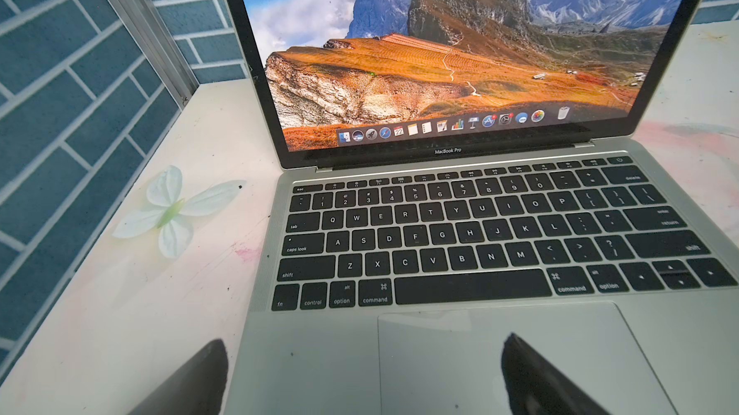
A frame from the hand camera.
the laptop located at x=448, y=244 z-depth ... 192 mm.
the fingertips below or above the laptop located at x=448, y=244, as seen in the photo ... Below.
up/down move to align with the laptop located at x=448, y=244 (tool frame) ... Down 34 mm.
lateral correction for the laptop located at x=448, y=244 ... Right 58 mm.
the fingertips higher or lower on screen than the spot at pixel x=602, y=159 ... Lower.
